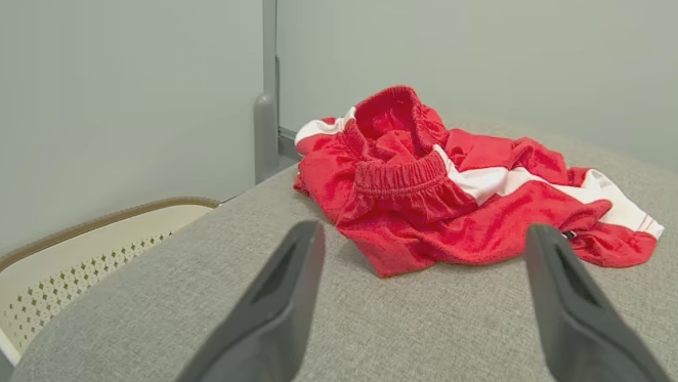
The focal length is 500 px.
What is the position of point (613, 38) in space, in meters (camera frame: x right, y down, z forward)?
(0.409, -0.229, 0.707)

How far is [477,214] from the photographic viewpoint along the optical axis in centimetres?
31.4

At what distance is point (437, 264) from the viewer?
30.1 cm

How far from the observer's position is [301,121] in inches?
43.35

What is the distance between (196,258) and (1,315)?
40.3cm

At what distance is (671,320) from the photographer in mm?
265

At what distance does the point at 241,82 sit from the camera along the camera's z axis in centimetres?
79.1

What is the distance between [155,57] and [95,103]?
3.66 inches

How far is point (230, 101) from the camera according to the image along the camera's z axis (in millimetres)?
789

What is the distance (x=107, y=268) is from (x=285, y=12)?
590 mm

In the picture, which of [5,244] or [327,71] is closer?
[5,244]

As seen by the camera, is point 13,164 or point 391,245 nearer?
point 391,245

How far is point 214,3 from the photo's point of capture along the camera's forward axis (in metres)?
0.700

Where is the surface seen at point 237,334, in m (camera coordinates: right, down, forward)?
(-0.015, 0.022, 0.078)

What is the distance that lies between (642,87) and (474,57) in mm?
270

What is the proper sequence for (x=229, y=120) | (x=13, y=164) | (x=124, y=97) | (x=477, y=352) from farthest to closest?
(x=229, y=120)
(x=124, y=97)
(x=13, y=164)
(x=477, y=352)

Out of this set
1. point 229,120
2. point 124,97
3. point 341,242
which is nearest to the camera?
point 341,242

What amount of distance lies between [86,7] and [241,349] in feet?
1.974

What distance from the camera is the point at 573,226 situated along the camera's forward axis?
0.309 meters

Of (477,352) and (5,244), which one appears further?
(5,244)

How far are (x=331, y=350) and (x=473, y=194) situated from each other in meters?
0.134

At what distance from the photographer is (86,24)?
0.582 metres

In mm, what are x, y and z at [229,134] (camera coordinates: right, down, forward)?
(-168, -88, 817)
